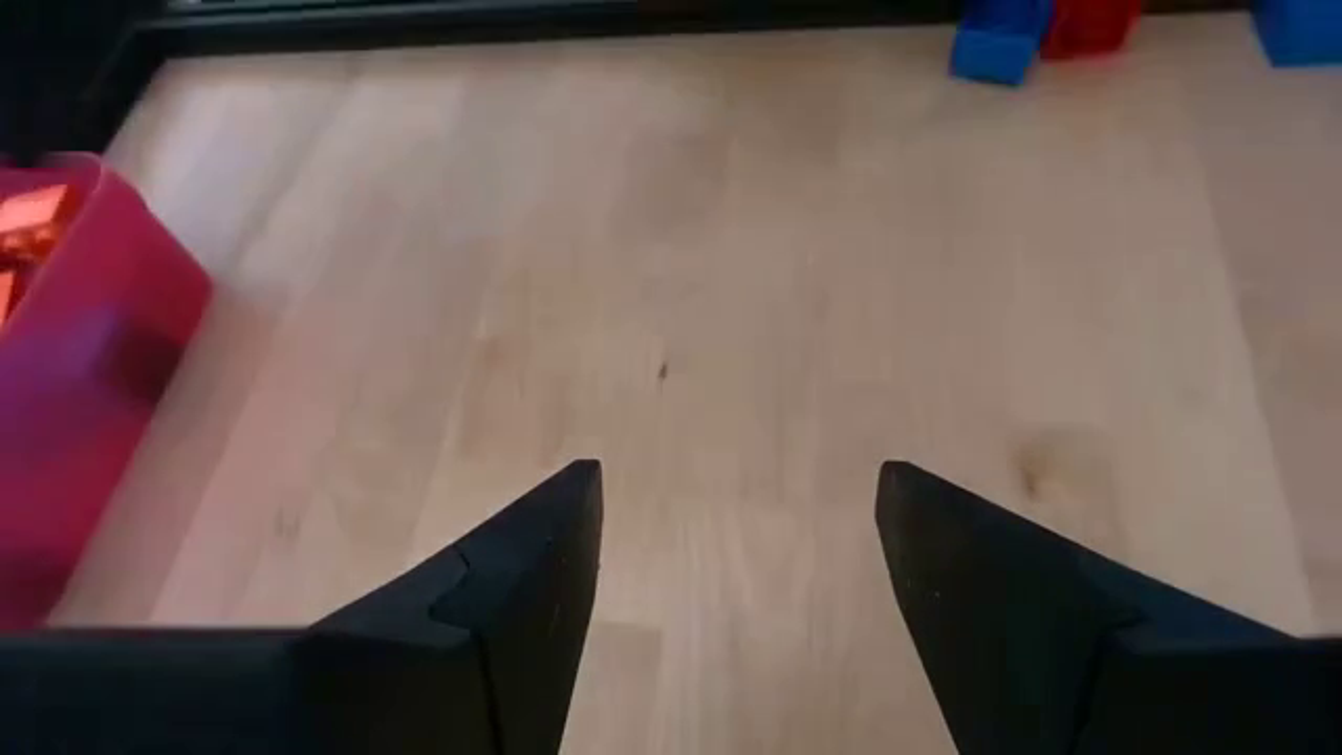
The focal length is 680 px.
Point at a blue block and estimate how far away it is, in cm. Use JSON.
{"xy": [994, 34], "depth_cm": 27.6}
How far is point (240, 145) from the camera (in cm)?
35.1
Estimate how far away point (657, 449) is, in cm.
24.1
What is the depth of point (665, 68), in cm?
32.7
